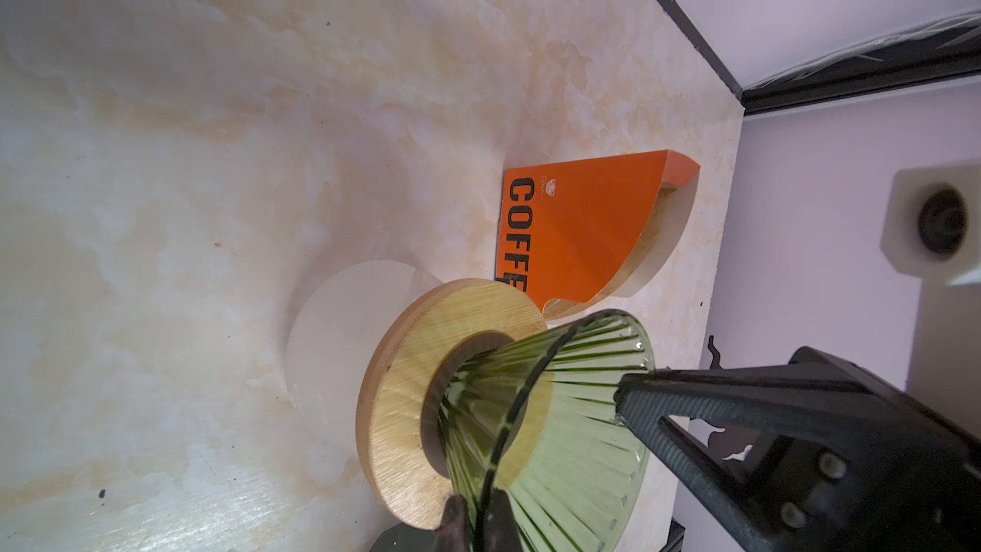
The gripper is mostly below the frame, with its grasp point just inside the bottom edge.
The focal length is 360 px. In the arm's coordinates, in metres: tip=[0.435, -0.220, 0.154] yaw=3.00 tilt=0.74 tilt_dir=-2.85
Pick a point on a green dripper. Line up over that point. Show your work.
Green dripper: pixel (555, 452)
Where the gripper would land: (388, 448)
Offset right in the picture ≈ 0.064 m
Offset up in the picture ≈ -0.015 m
Picture right, in the arm's axes = (cos(yaw), sin(yaw)) = (cos(3.00), sin(3.00)) = (-0.990, 0.141)
Picture up, in the arm's axes = (-sin(yaw), cos(yaw)) = (-0.141, -0.990)
Move = offset right * picture right + offset up * picture up = 0.064 * (-0.990, 0.141) + (-0.015) * (-0.141, -0.990) = (-0.061, 0.024) m
New position = tip + move = (0.435, -0.220) + (-0.061, 0.024) = (0.374, -0.196) m
Length of the move = sqrt((-0.061)^2 + 0.024^2) = 0.066 m
Lined up to begin with (within 0.02 m)? 0.066 >= 0.02, so no
